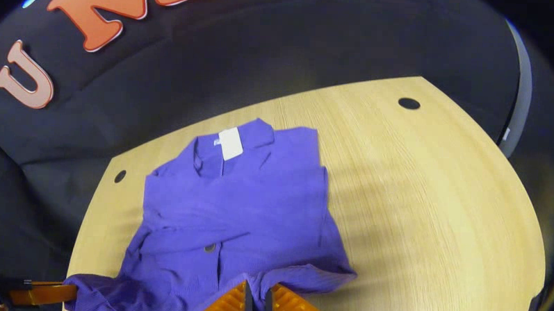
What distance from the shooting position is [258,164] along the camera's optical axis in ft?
1.366

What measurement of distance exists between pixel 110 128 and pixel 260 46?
1.665 feet

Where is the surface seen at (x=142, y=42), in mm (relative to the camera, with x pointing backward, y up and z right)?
(-357, 295, -268)

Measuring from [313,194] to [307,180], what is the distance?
0.031 meters

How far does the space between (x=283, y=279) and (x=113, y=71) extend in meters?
0.577

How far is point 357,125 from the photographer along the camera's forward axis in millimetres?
450

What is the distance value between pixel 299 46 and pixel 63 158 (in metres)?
0.826

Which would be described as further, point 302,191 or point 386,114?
point 386,114

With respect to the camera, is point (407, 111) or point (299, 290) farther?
point (407, 111)

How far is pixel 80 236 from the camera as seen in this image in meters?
0.420

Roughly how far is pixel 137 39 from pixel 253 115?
36.3cm

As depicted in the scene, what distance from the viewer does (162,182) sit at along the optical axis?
44.4 centimetres

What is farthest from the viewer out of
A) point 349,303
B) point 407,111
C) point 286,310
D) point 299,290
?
point 407,111

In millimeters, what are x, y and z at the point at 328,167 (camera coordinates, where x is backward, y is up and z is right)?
(-381, -22, 90)

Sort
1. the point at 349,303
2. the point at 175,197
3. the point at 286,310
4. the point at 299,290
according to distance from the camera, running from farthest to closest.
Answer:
the point at 175,197 > the point at 349,303 > the point at 299,290 > the point at 286,310

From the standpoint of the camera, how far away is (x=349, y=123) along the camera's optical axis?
0.460m

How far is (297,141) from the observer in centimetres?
43.3

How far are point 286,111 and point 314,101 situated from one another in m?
0.082

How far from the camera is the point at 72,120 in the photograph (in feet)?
1.497

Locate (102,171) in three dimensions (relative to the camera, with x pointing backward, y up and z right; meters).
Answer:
(-0.627, -0.037, -0.629)

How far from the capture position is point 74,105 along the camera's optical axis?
16.64 inches

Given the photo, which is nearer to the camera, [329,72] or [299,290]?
[299,290]

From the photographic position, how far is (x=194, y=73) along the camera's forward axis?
18.53 inches
